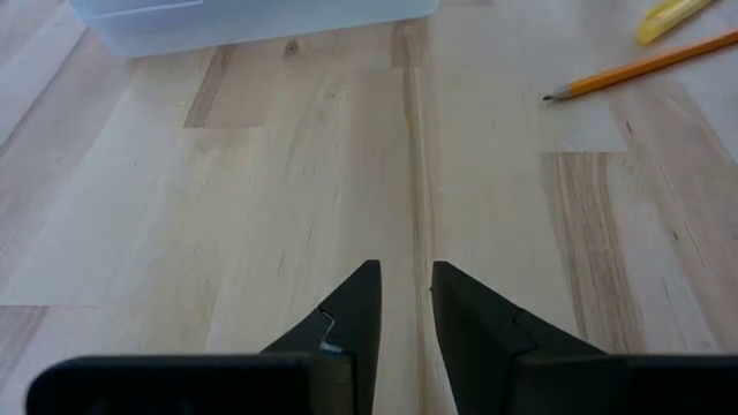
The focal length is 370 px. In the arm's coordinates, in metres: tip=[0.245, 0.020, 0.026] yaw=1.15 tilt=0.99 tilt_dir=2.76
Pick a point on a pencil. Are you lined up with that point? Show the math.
Pencil: pixel (634, 69)
Going straight down, the gripper lands at: (405, 324)
Error right in the image ~ 0.132 m
Error up in the image ~ 0.131 m
Image right, in the arm's axes = (cos(yaw), sin(yaw)) = (cos(1.15), sin(1.15)) = (0.408, 0.913)
Image up, in the arm's axes = (-sin(yaw), cos(yaw)) = (-0.913, 0.408)
Move = error right * image right + error up * image up = 0.132 * (0.408, 0.913) + 0.131 * (-0.913, 0.408) = (-0.066, 0.174) m
Target = tip + move = (0.245, 0.020) + (-0.066, 0.174) = (0.179, 0.194) m
Length of the move = sqrt((-0.066)**2 + 0.174**2) = 0.186 m
Lined up (within 0.02 m)? 0.186 >= 0.02, so no
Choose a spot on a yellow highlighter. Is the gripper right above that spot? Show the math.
Yellow highlighter: pixel (667, 17)
Going straight down, the gripper lands at: (405, 324)
Error right in the image ~ 0.163 m
Error up in the image ~ 0.172 m
Image right, in the arm's axes = (cos(yaw), sin(yaw)) = (cos(1.15), sin(1.15)) = (0.408, 0.913)
Image up, in the arm's axes = (-sin(yaw), cos(yaw)) = (-0.913, 0.408)
Move = error right * image right + error up * image up = 0.163 * (0.408, 0.913) + 0.172 * (-0.913, 0.408) = (-0.091, 0.219) m
Target = tip + move = (0.245, 0.020) + (-0.091, 0.219) = (0.154, 0.239) m
Length of the move = sqrt((-0.091)**2 + 0.219**2) = 0.237 m
Lined up (within 0.02 m)? 0.237 >= 0.02, so no
